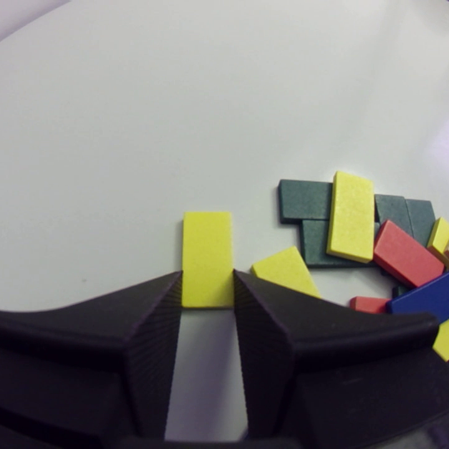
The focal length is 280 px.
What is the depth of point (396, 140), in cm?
15.0
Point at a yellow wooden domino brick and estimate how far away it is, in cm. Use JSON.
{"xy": [206, 225], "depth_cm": 12.9}
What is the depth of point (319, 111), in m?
0.160
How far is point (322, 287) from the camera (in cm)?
11.2
